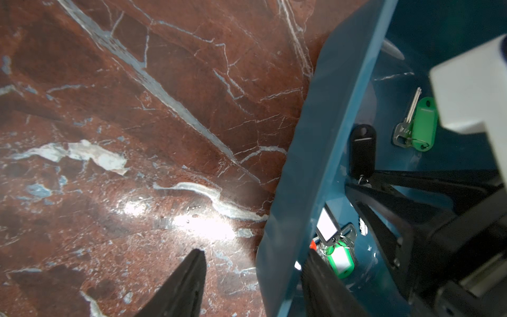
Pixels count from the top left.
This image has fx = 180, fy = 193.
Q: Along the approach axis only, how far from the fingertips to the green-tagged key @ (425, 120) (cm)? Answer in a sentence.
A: Depth-wise, along the approach, the green-tagged key @ (425, 120) lies in front of the fingers by 10.1 centimeters.
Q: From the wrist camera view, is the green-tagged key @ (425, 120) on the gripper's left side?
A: no
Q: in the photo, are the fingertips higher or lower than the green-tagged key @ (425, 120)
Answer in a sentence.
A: In the photo, the fingertips appear lower than the green-tagged key @ (425, 120).
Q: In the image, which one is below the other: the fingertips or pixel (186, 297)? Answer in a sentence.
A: In the image, pixel (186, 297) is below the fingertips.
